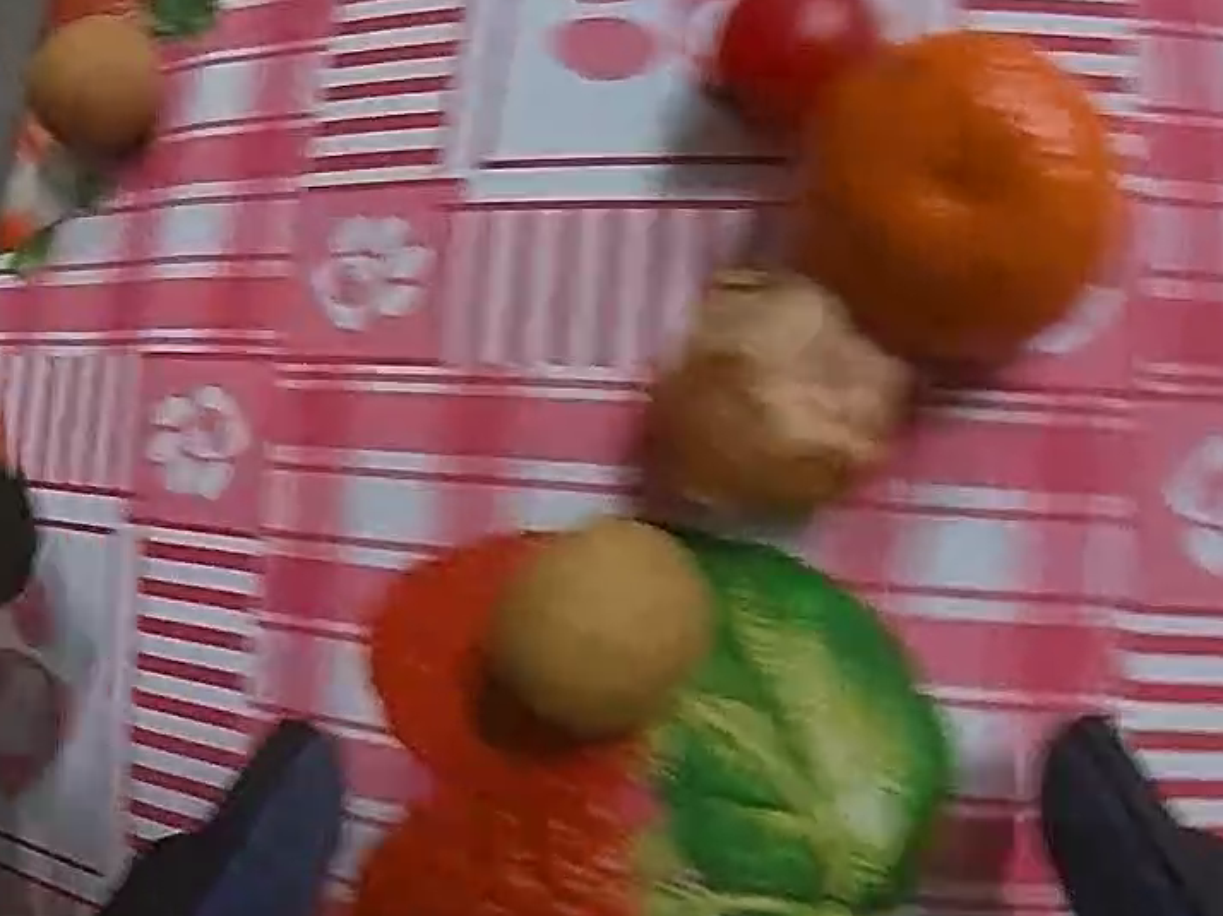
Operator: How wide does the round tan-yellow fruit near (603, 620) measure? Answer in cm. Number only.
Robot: 2.6
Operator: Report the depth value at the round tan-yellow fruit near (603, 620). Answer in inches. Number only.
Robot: 5.3
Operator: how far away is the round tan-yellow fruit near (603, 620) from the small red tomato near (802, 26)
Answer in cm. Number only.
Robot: 8.6
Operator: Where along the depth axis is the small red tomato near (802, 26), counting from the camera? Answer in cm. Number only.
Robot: 13.9
